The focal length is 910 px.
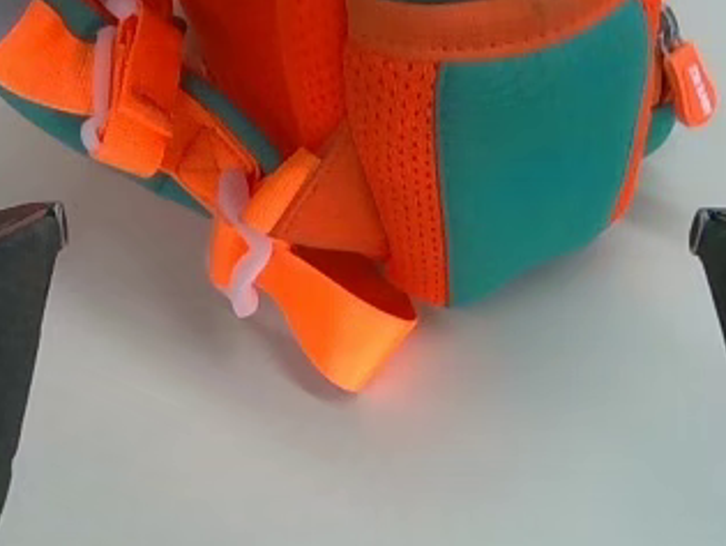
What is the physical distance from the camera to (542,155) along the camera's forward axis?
0.558 ft

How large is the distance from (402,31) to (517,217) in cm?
5.0

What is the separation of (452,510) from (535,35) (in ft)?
0.335

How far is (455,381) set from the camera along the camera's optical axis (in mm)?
212

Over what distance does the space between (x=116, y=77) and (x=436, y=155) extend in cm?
7.6

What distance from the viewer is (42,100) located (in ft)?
0.647

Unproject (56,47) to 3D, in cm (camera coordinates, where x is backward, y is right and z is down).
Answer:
(-19.1, -6.7, -4.9)

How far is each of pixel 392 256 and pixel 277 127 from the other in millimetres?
36

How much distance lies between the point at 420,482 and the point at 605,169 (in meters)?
0.078

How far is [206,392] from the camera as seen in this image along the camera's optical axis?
216 mm

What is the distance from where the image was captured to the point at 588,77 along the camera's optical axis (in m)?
0.159

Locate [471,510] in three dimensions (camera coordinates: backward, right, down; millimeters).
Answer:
(-197, 22, 49)

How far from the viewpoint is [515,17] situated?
146 mm

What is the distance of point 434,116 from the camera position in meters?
0.158

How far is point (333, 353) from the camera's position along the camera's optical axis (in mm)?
203

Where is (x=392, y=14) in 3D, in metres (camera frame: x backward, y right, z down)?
(-0.147, 0.005, -0.043)

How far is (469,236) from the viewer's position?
18.1 cm

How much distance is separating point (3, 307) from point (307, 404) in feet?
0.437
